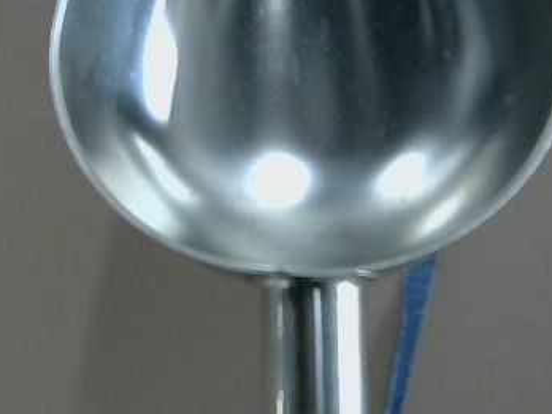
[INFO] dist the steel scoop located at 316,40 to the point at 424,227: 53 millimeters.
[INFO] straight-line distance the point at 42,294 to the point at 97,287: 23 millimeters.
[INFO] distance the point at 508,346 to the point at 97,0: 184 millimeters.
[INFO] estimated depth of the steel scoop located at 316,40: 168 millimeters.
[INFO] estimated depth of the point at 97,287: 281 millimeters.
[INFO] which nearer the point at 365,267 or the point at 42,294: The point at 365,267.
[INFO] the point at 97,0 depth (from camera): 147 millimeters.
